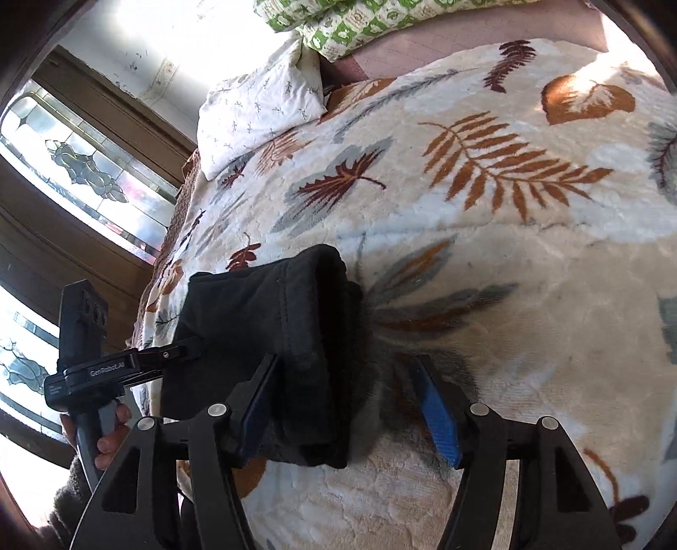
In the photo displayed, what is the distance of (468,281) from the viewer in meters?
0.14

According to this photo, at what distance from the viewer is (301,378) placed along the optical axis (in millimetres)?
119

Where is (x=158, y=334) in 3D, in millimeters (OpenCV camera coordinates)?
(-314, 74, 350)

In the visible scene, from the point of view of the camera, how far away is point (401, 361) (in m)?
0.14

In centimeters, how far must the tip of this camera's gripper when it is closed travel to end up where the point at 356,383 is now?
2.6

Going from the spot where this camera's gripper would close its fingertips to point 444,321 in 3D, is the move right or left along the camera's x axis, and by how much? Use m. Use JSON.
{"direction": "right", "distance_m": 0.054}

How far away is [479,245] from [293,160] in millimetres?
331

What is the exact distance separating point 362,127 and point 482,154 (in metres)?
0.19

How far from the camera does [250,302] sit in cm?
15.6

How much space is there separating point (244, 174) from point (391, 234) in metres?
0.45

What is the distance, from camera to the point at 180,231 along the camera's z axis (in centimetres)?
63.2

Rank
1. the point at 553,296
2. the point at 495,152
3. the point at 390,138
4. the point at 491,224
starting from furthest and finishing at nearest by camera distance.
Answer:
1. the point at 390,138
2. the point at 495,152
3. the point at 491,224
4. the point at 553,296

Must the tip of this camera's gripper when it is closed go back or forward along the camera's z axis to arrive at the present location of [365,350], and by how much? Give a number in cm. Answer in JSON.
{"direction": "forward", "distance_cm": 2.6}

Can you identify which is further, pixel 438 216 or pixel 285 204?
pixel 285 204

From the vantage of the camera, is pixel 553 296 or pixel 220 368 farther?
pixel 220 368

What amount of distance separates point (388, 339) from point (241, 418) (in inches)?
3.92

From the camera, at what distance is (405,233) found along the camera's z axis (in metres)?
0.18

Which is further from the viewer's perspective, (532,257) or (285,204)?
(285,204)

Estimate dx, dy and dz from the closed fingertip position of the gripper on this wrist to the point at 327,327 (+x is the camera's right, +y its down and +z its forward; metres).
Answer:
(-0.010, -0.017, 0.006)

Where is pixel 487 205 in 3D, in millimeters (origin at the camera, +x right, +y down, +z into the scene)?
(96, -57, 150)

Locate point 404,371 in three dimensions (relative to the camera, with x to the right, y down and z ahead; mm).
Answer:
(33, 44, 136)

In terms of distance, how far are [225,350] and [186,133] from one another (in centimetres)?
127.7

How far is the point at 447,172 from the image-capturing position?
18.4cm

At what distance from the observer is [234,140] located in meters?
0.47

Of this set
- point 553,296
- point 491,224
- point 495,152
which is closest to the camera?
point 553,296

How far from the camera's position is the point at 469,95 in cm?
21.4

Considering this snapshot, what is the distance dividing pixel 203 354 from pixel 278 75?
503 millimetres
